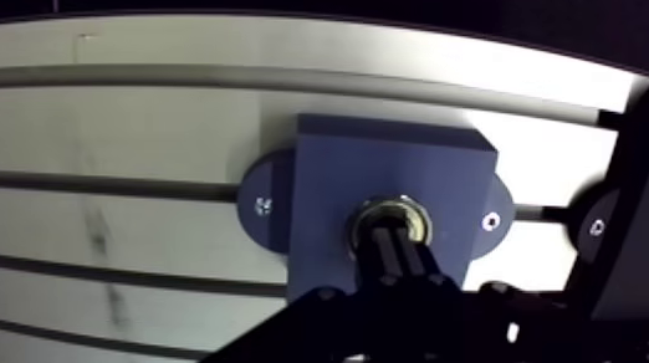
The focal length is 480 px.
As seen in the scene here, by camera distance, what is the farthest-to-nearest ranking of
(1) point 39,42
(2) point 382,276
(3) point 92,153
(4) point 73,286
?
1. (4) point 73,286
2. (3) point 92,153
3. (1) point 39,42
4. (2) point 382,276

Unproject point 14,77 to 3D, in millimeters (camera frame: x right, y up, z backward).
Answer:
(-138, 48, -178)

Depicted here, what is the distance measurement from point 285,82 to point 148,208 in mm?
82

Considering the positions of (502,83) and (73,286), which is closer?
(502,83)

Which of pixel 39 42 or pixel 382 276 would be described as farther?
pixel 39 42

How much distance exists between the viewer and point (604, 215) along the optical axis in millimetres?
200

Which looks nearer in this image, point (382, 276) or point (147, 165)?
point (382, 276)

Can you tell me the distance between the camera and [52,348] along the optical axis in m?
0.239

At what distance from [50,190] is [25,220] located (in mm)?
25

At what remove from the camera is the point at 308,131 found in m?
0.166

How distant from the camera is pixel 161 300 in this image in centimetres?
22.3

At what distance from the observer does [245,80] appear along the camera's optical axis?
18.4cm

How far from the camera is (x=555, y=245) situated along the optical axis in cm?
21.7

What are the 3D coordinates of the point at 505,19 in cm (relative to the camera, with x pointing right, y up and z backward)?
(7.2, 6.5, -17.3)

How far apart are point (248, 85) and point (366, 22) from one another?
0.171 feet

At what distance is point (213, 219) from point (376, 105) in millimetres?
85

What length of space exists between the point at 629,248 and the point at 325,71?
0.602 feet

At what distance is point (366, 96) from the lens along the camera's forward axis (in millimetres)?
185

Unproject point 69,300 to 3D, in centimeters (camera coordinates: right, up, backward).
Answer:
(-13.6, -6.3, -22.3)

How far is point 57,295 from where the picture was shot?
0.725 ft

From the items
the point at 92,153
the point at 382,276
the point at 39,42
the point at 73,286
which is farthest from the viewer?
the point at 73,286

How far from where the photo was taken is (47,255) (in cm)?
20.9

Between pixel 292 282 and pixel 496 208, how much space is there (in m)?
0.092
